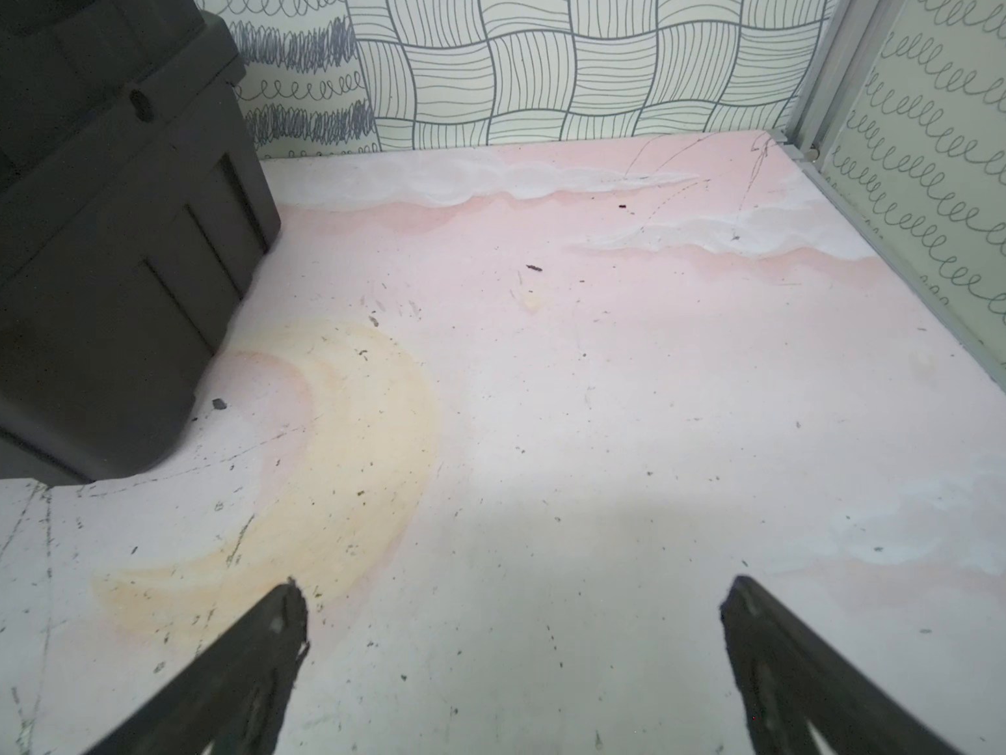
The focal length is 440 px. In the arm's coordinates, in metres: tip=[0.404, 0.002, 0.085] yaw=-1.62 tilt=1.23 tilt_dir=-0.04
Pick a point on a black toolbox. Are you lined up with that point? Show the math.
Black toolbox: at (58, 243)
Going straight down, the gripper lands at: (513, 678)
Error right in the image ≈ -0.142 m
Error up in the image ≈ 0.088 m
Image right, in the arm's axes = (cos(yaw), sin(yaw)) = (cos(-1.62), sin(-1.62)) = (-0.049, -0.999)
Image up, in the arm's axes = (-sin(yaw), cos(yaw)) = (0.999, -0.049)
Move = error right × image right + error up × image up = -0.142 × (-0.049, -0.999) + 0.088 × (0.999, -0.049) = (0.095, 0.138) m
Goal = tip + move = (0.404, 0.002) + (0.095, 0.138) = (0.499, 0.140) m
Length of the move = √(0.095² + 0.138²) = 0.168 m
Lined up (within 0.02 m)? 0.168 ≥ 0.02, so no
